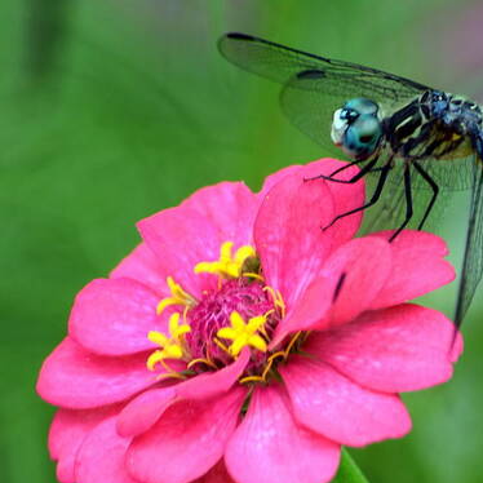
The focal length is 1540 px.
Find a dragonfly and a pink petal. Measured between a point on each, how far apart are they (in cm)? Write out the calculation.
Dragonfly: pixel (428, 145), depth ~ 17.7 cm
Pink petal: pixel (391, 349), depth ~ 15.2 cm
Difference in the image plane ~ 2.3 cm
Depth difference = 17.7 - 15.2 = 2.5 cm
Distance = sqrt(difference in the image plane**2 + depth difference**2) = sqrt(2.3**2 + 2.5**2) = 3.4 cm
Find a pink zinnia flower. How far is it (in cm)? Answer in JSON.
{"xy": [243, 353], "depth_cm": 15.5}
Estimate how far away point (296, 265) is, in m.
0.165
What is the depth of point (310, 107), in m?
0.200
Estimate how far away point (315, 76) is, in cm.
19.6
